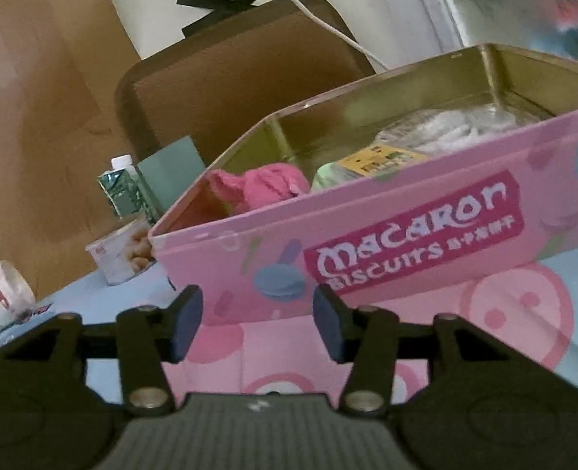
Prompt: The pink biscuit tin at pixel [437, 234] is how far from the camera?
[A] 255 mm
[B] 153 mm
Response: B

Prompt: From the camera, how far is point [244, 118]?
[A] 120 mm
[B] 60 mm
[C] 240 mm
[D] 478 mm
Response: D

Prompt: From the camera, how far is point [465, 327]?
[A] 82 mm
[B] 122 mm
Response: A

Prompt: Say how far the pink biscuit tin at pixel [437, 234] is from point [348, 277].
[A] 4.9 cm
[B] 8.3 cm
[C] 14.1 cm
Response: A

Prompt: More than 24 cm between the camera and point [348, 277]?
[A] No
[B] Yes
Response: A

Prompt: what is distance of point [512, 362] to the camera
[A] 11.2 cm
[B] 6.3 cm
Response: B

